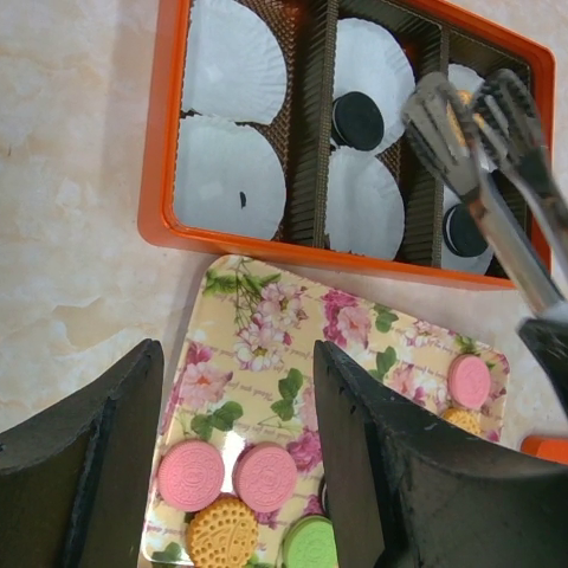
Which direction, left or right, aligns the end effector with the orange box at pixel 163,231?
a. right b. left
b
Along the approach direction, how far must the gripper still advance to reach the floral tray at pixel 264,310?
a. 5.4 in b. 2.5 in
a
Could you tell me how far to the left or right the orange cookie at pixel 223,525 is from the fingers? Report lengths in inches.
Left by 0.4 in.
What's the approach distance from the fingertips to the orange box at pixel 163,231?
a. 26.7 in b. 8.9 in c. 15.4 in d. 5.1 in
d
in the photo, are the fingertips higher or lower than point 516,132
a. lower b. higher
a
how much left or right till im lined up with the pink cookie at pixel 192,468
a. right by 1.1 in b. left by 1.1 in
b
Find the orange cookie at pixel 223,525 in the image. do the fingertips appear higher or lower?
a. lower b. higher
b
